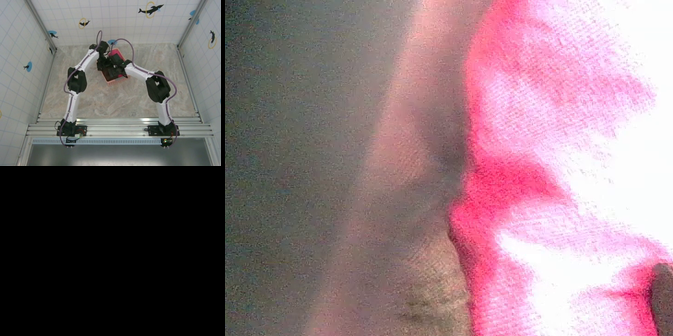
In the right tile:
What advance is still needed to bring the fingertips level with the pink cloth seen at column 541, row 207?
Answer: 1.3 cm
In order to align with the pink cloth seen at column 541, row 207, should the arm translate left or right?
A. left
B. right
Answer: B
